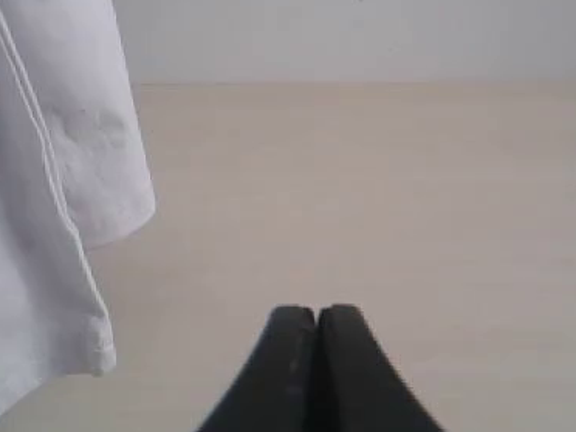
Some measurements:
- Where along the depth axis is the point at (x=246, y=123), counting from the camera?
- Roughly 62.0 cm.
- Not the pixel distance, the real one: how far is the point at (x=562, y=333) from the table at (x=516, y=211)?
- Roughly 12.0 cm.
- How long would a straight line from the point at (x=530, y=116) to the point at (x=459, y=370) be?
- Roughly 31.9 cm.
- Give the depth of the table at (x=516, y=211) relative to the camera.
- Roughly 51.9 cm.
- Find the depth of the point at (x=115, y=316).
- Roughly 42.5 cm.
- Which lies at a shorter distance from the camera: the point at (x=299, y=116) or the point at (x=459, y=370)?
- The point at (x=459, y=370).
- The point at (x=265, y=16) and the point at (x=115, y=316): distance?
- Roughly 33.6 cm.
